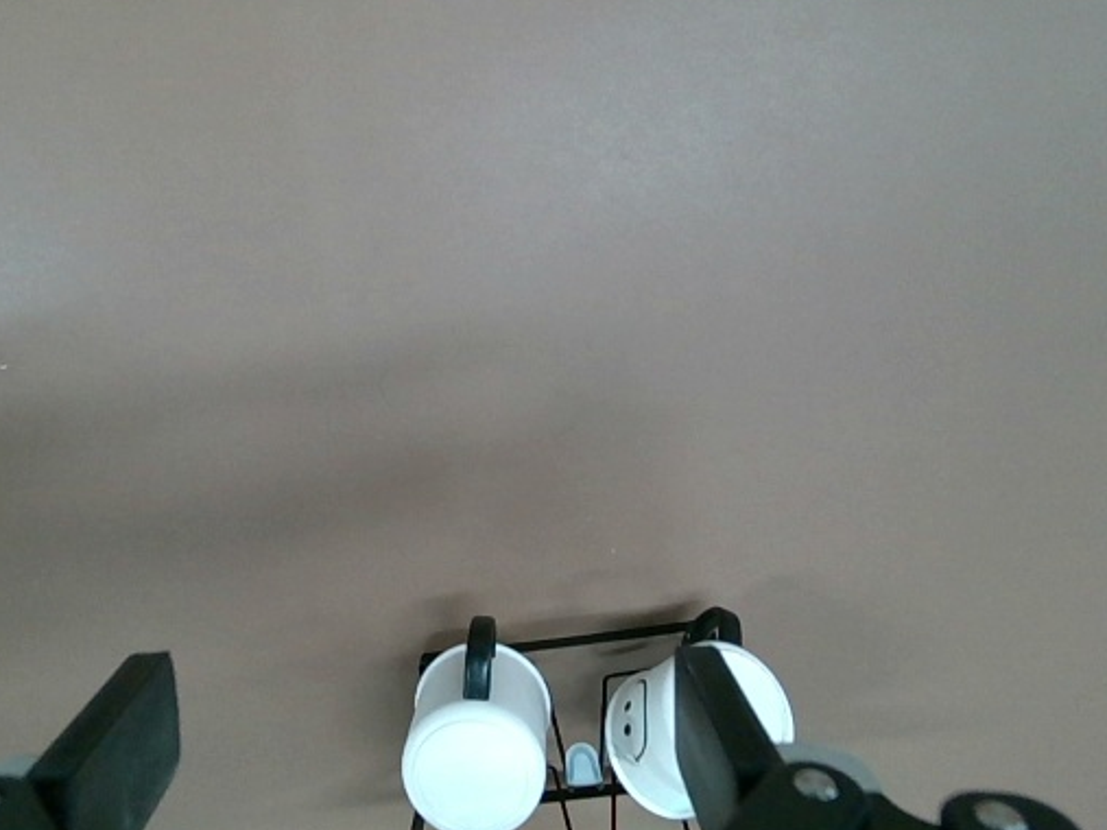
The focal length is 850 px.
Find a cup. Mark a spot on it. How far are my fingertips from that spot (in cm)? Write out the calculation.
Where the fingertips would meet: at (428, 662), depth: about 16.4 cm
Cup: at (474, 743), depth: about 49.6 cm
Forward = object depth - fingertip depth = 49.6 - 16.4 = 33.2 cm
Right of the fingertips: about 0.6 cm
Down from the fingertips: about 16.9 cm
Total distance = sqrt(forward^2 + right^2 + down^2) = sqrt(33.2^2 + 0.6^2 + 16.9^2) = 37.3 cm
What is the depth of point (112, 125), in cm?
59.6
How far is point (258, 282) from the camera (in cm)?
61.0
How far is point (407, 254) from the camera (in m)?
0.602
